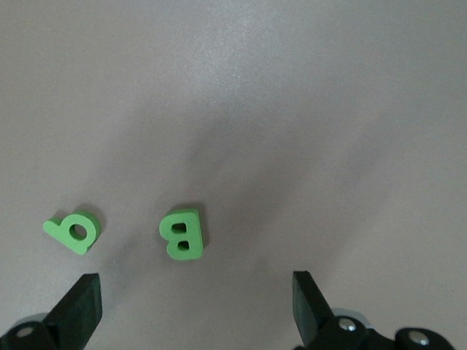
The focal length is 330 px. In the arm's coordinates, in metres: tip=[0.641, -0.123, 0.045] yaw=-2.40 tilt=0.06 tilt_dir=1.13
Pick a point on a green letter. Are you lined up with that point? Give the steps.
Green letter: pixel (180, 225)
Going straight down, the gripper lands at: (205, 241)
Offset right in the picture: about -0.016 m
Offset up in the picture: about 0.009 m
Picture right, in the arm's axes = (cos(yaw), sin(yaw)) = (cos(-2.40), sin(-2.40)) = (-0.737, -0.675)
Picture up, in the arm's axes = (-sin(yaw), cos(yaw)) = (0.675, -0.737)
Move = offset right * picture right + offset up * picture up = -0.016 * (-0.737, -0.675) + 0.009 * (0.675, -0.737) = (0.018, 0.004) m
Goal = tip + move = (0.641, -0.123) + (0.018, 0.004) = (0.659, -0.119) m
Length of the move = sqrt(0.018^2 + 0.004^2) = 0.018 m
Lined up (within 0.02 m)? 0.018 < 0.02, so yes
